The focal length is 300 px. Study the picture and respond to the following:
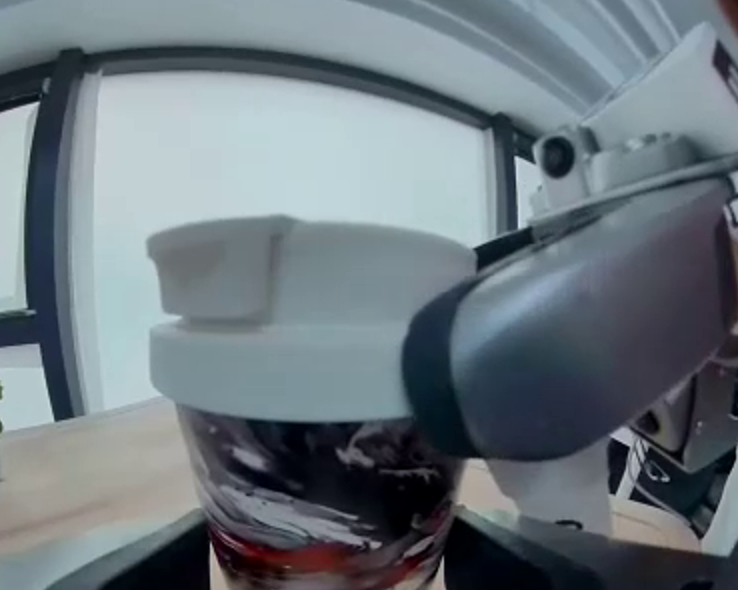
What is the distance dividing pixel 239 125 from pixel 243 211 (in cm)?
30.3

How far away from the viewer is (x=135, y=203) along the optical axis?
0.783 metres

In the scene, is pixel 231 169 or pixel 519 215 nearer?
pixel 231 169

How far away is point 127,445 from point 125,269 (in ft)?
2.343

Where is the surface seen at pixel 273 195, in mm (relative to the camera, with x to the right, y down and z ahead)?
(-304, -338, 969)

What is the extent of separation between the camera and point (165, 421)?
14.19 inches

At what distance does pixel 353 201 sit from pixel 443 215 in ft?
1.281

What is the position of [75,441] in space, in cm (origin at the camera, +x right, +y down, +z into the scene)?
(-39.9, 17.9, 26.1)

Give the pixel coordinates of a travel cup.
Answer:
(321, 561)

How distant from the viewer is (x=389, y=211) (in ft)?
3.772

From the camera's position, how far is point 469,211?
4.331 feet

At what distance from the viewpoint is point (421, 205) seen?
121.2 centimetres

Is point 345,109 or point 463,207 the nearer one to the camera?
point 345,109

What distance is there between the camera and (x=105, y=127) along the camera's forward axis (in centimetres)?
73.6

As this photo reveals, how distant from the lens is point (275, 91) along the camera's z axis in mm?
976

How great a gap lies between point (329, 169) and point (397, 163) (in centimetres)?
27.6

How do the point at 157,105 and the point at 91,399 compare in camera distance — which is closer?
the point at 91,399

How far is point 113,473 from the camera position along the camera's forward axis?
21.4 centimetres
